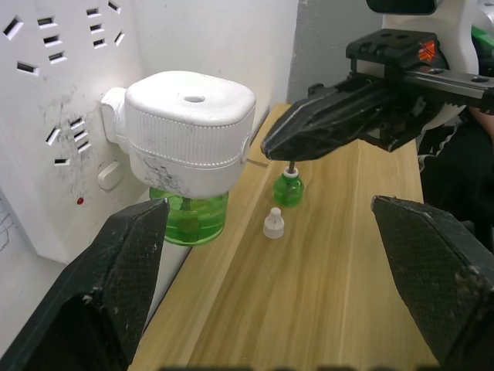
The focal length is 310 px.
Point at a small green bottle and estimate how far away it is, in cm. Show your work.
Location: (289, 188)
Edge pixels: (273, 184), (303, 184)
Span in pixels = 303 - 273 = 30 px
True span ≈ 4.2 cm
Distance from the camera = focal length * true span / span in pixels = 310 * 4.2 / 30 = 43.4 cm
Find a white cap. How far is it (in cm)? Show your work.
Location: (272, 222)
Edge pixels: (264, 222), (284, 224)
Span in pixels = sqrt((284 - 264)^2 + (224 - 222)^2) = 20 px
True span ≈ 2.5 cm
Distance from the camera = focal length * true span / span in pixels = 310 * 2.5 / 20 = 38.8 cm
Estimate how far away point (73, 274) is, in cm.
6.2
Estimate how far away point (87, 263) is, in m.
0.06
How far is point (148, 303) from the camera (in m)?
0.08
